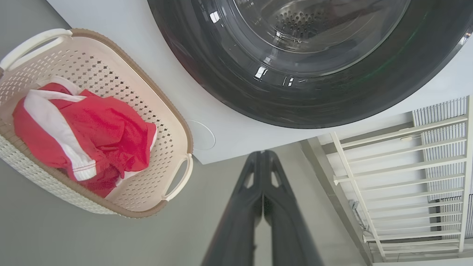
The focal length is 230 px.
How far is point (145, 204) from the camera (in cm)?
39.4
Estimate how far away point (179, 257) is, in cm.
56.1
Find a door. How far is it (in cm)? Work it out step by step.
Location: (186, 26)
Endpoints: (166, 42), (465, 42)
Span in pixels = 465 - 166 = 299 px
Actual span ≈ 46.1 cm
Distance from the camera = focal length × actual span / span in pixels = 230 × 46.1 / 299 = 35.5 cm
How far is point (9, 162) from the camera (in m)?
0.289
